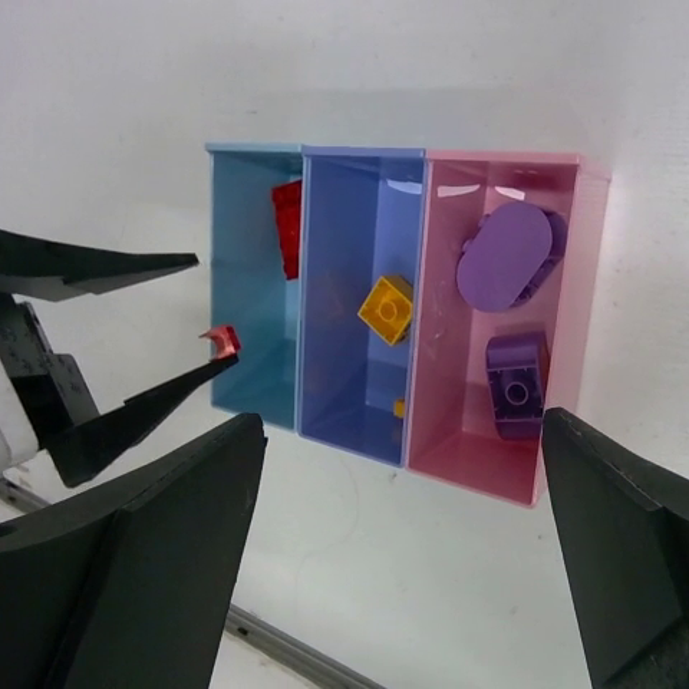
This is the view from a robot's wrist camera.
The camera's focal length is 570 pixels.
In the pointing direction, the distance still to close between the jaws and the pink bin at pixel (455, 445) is 9.3 cm.
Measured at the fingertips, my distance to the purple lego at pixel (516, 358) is 17.8 cm.
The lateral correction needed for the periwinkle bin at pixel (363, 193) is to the left.
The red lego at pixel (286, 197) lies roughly 27.1 cm from the fingertips.
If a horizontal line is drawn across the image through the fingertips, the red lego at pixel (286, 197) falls above it.
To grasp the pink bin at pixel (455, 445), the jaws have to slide right.
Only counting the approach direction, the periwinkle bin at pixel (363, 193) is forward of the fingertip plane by 21.9 cm.
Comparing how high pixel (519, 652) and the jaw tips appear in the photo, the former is lower.
